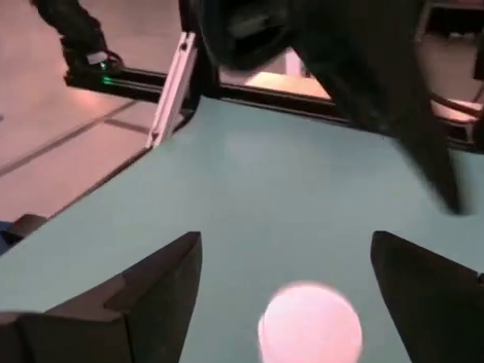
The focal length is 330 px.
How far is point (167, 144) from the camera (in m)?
0.385
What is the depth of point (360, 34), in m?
0.088
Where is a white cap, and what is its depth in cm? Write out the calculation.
Pixel: (310, 330)
Edges: (258, 325), (359, 325)
Size in the image = 359 - 258 = 101 px
True size ≈ 3.6 cm
Distance from the camera = focal length × true size / size in the image = 330 × 3.6 / 101 = 11.8 cm
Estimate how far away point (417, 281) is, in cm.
8.0
